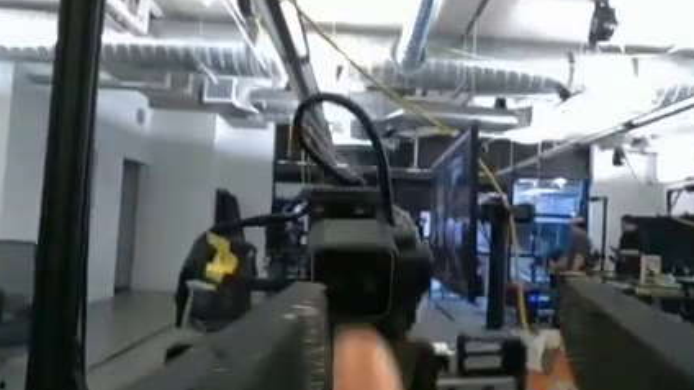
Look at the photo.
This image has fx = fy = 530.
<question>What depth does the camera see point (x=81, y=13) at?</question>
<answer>543 mm from the camera.</answer>
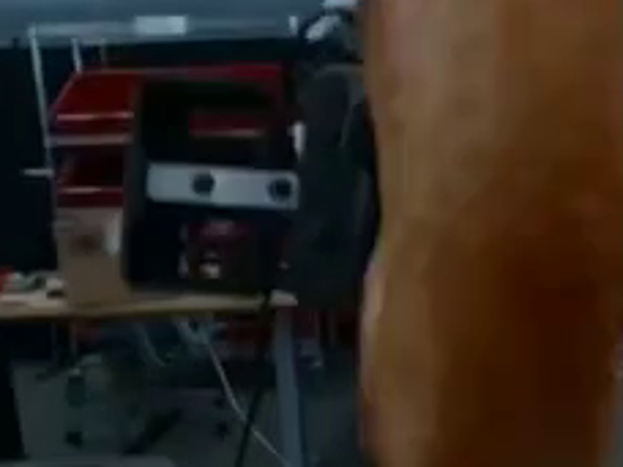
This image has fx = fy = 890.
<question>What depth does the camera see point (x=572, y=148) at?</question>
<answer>77 mm from the camera.</answer>
